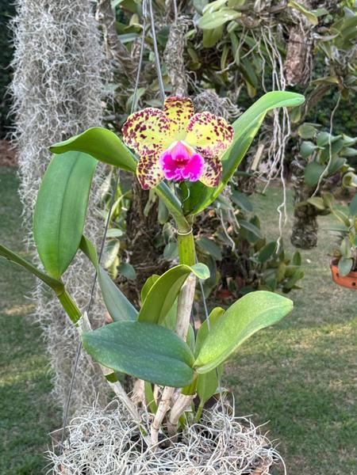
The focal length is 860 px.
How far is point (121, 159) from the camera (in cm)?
80.8
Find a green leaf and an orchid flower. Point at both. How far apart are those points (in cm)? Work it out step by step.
Green leaf: at (62, 209), depth ≈ 89.6 cm
Orchid flower: at (177, 143), depth ≈ 81.7 cm
Offset across the image ≈ 13.4 cm
Depth offset = 89.6 - 81.7 = 7.9 cm
Straight-line distance = √(offset across the image² + depth offset²) = √(13.4² + 7.9²) = 15.6 cm
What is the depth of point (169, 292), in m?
0.833
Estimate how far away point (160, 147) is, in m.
0.816
